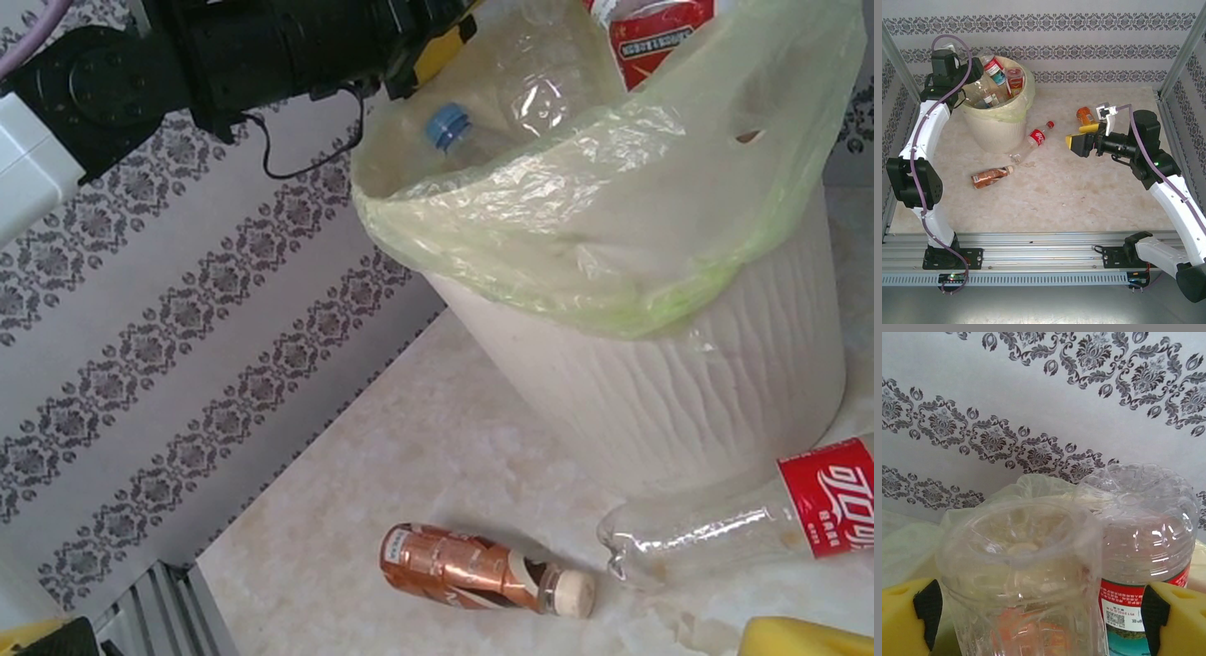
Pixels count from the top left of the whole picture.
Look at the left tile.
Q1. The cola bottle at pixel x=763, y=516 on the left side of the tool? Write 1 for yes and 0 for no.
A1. 0

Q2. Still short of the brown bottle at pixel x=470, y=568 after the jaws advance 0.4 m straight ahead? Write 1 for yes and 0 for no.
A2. 0

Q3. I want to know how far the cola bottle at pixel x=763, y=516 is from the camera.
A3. 0.392 m.

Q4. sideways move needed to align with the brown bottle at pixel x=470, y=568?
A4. Right by 0.042 m.

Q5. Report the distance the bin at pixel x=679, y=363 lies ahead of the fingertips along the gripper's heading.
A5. 0.268 m.

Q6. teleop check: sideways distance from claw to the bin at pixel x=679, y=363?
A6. Right by 0.149 m.

